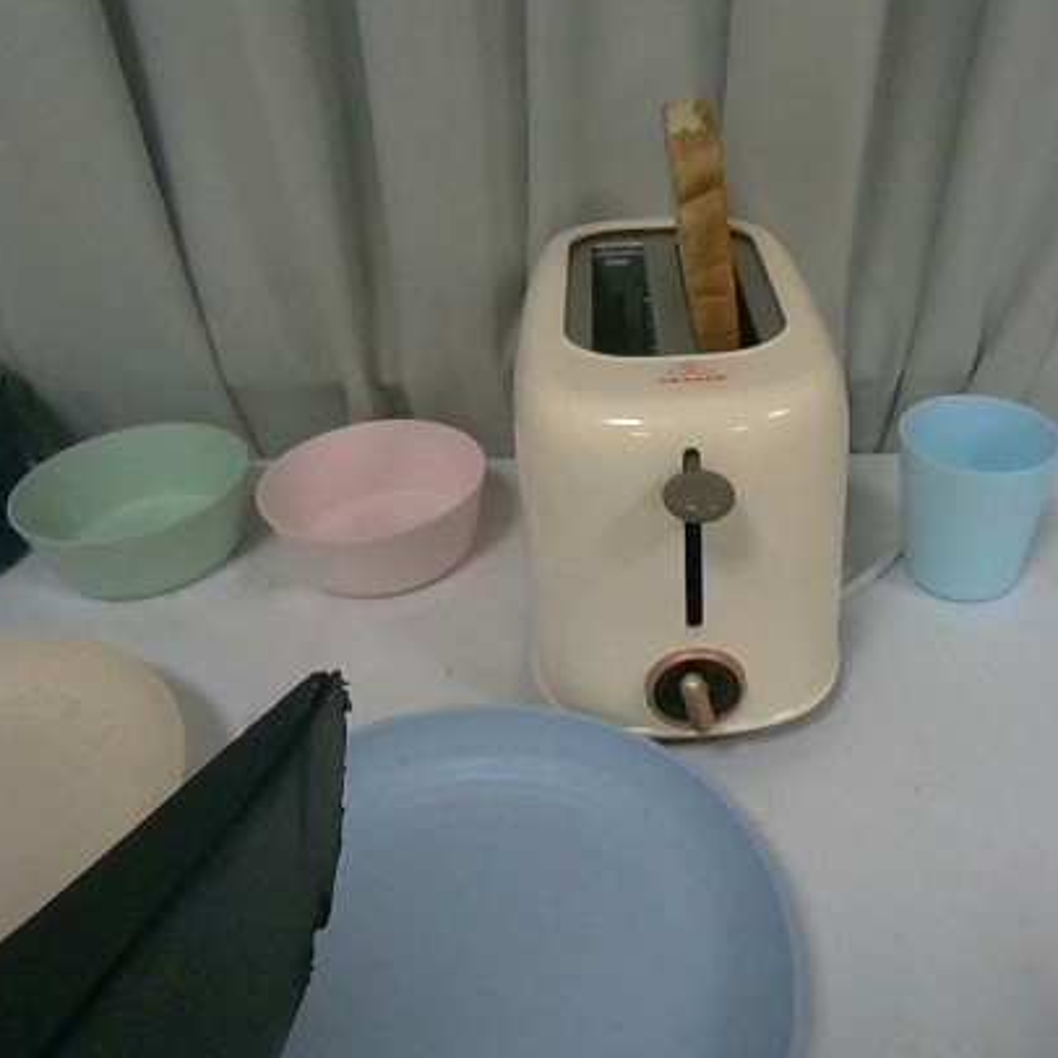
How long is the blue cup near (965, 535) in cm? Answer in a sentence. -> A ruler laid along the blue cup near (965, 535) would read about 10.1 cm.
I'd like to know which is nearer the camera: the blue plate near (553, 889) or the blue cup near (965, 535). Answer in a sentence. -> Depth-wise, of the blue plate near (553, 889) and the blue cup near (965, 535), the nearer is the blue plate.
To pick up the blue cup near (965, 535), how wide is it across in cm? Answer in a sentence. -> The width across the blue cup near (965, 535) works out to 6.4 cm.
